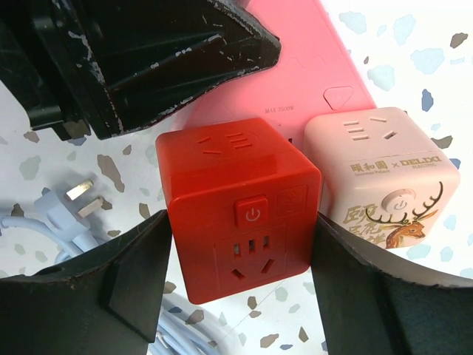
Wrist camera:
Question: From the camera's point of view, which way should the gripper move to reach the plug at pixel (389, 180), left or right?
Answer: right

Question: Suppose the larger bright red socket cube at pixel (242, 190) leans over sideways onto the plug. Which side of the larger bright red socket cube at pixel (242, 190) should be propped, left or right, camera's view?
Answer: right

